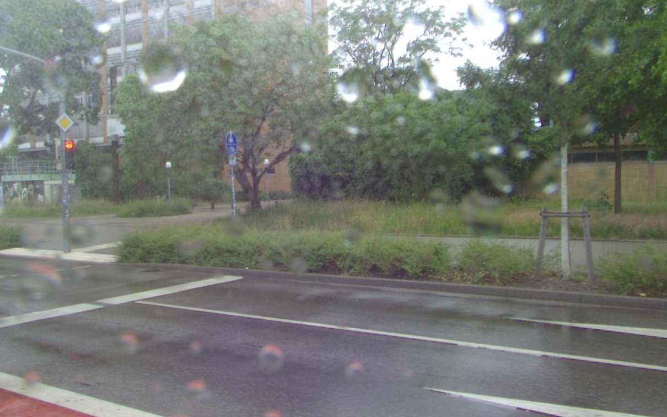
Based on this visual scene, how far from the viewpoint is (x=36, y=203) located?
3440 centimetres

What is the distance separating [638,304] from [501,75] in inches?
147

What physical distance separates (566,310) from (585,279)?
106cm

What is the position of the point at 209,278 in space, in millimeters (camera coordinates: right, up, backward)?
(-2396, -1305, -10285)

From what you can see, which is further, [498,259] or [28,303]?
[498,259]

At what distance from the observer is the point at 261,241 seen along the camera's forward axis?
11.4m

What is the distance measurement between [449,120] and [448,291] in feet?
52.1

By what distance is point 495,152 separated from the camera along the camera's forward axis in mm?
26757

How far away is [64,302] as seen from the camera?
7.93 meters

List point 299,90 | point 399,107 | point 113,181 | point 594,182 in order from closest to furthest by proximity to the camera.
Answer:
point 399,107 < point 299,90 < point 594,182 < point 113,181

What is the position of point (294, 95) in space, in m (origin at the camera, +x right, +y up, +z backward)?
(-1.55, 4.19, -20.79)

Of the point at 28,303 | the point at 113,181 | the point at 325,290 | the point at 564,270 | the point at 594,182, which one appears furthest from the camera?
the point at 113,181

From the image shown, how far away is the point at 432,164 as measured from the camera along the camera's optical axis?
26562 mm

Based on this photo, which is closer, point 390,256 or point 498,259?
point 498,259

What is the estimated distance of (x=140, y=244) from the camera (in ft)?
42.1

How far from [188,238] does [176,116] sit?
9.52 m

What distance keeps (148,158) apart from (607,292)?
15.8 m

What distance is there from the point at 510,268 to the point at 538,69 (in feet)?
10.2

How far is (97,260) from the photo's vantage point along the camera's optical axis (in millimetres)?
13306

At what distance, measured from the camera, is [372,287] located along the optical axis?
9437 mm

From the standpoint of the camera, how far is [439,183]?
918 inches

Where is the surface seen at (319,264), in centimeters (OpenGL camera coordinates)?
(-28, -103, -1041)

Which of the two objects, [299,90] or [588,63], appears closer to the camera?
[588,63]
